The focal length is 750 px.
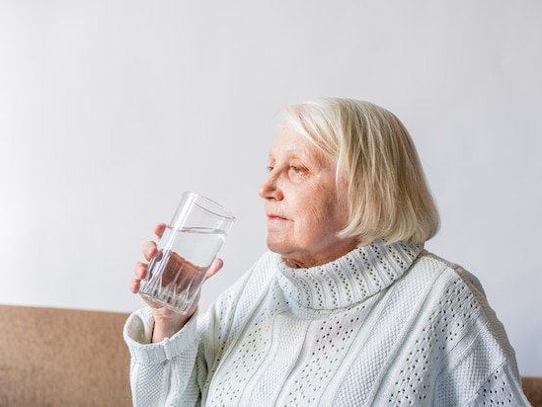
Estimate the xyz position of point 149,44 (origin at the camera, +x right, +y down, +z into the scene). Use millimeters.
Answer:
(-378, -494, 2342)

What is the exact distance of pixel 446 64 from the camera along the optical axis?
216cm

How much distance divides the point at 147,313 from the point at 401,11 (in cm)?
123

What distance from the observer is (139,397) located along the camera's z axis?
145cm

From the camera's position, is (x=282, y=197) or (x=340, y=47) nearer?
(x=282, y=197)

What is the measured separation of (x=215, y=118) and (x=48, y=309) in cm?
80

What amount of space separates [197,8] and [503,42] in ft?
3.02

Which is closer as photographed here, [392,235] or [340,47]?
[392,235]

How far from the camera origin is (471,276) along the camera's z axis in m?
1.39

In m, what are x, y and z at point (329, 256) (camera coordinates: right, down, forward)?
(0.11, 0.10, 1.39)

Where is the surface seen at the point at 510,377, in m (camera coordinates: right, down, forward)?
(0.40, 0.29, 1.25)

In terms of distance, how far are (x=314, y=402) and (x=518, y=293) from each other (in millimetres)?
1062

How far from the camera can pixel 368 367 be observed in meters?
1.27

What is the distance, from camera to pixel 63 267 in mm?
2409

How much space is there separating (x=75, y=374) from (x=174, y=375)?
3.29 feet

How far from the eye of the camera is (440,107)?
216 centimetres

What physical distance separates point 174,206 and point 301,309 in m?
1.01

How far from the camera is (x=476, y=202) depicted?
2136 mm

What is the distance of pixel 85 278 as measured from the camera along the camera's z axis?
240cm

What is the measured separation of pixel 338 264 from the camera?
135cm

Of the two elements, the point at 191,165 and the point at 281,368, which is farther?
the point at 191,165
